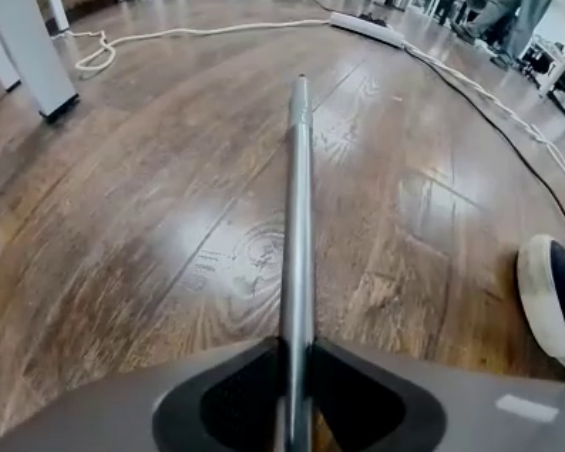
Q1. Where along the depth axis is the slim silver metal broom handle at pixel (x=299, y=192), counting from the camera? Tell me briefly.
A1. 15.0 cm.

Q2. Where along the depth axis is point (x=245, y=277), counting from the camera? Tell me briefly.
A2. 12.4 cm.

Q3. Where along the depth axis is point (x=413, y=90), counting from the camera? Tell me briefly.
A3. 28.3 cm.

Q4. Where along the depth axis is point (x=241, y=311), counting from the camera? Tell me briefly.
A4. 11.4 cm.

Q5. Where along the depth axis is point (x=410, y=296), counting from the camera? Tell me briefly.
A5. 12.4 cm.

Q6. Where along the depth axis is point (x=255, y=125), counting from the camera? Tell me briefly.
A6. 19.2 cm.

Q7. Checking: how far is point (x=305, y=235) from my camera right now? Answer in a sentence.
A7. Its depth is about 13.9 cm.

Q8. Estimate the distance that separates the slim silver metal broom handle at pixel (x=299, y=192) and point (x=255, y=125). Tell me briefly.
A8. Estimated: 9.0 cm.

